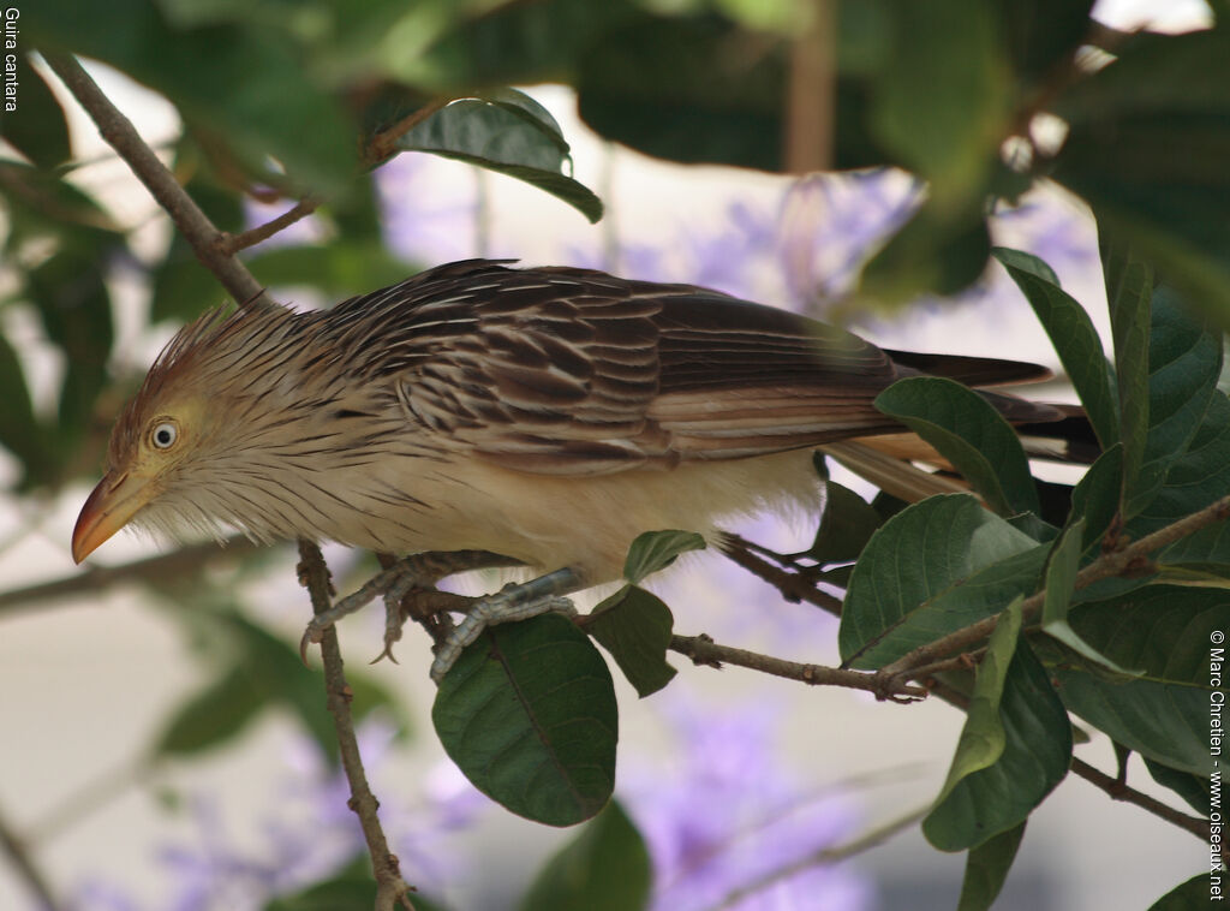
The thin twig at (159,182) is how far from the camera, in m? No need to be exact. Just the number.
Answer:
0.47
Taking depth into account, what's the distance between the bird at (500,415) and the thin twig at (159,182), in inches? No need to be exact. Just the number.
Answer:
4
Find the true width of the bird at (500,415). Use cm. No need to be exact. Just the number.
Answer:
9
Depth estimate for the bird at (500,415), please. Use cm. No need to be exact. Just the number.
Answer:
50
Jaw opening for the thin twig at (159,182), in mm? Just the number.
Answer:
6
